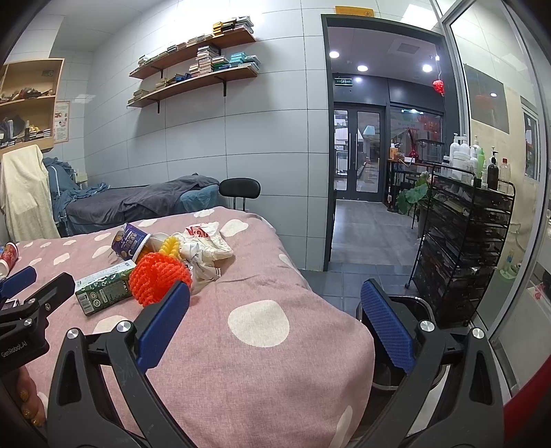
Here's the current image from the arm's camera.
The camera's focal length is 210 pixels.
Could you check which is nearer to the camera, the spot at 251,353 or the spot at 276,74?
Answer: the spot at 251,353
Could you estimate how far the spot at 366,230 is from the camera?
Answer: 2780 mm
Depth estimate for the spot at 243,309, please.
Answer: 234 mm
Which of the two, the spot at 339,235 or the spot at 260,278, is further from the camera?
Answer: the spot at 339,235
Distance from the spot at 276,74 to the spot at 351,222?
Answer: 2407 mm
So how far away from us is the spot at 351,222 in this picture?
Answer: 3060 mm
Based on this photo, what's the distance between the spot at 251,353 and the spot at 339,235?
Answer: 2591 mm
